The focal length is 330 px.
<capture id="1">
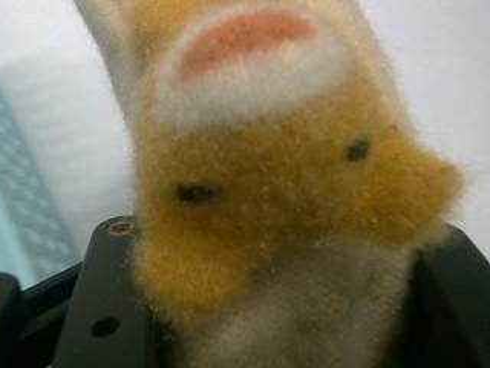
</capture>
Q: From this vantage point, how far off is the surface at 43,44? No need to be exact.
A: 24 centimetres
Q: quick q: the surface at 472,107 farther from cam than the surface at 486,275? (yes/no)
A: yes
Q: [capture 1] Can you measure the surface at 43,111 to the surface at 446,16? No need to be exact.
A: 32 centimetres
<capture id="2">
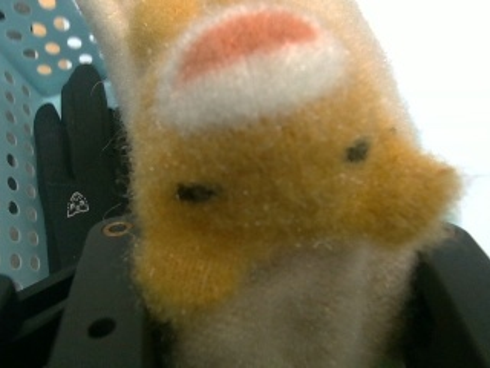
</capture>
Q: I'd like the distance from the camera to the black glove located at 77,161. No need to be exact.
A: 19 centimetres
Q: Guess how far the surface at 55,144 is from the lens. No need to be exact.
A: 20 centimetres
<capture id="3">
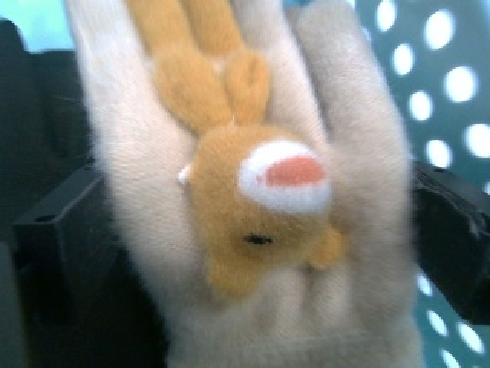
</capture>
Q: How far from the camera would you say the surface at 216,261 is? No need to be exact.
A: 8 centimetres
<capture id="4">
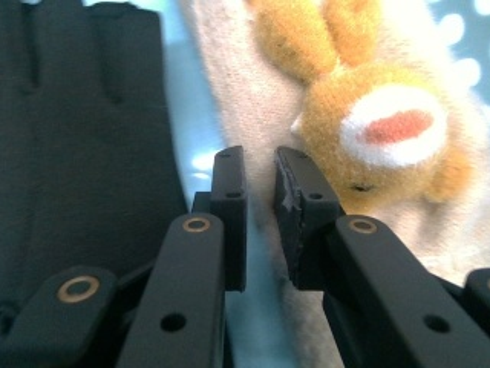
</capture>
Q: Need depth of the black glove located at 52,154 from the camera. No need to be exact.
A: 10 centimetres
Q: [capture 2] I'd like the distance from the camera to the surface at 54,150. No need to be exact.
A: 20 centimetres
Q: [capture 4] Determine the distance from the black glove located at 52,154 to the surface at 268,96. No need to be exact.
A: 7 centimetres
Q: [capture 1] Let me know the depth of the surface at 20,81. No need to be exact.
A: 23 centimetres
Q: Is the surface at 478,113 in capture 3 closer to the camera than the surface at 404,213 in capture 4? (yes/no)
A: yes
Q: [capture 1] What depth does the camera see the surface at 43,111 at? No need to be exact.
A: 23 centimetres
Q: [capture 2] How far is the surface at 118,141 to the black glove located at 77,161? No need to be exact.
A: 3 centimetres
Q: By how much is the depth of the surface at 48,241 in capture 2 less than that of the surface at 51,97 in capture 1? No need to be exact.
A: 4 centimetres
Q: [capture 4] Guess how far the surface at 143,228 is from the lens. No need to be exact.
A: 11 centimetres
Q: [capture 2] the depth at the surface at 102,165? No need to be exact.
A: 19 centimetres
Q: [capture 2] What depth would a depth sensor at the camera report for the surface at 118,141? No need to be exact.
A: 20 centimetres
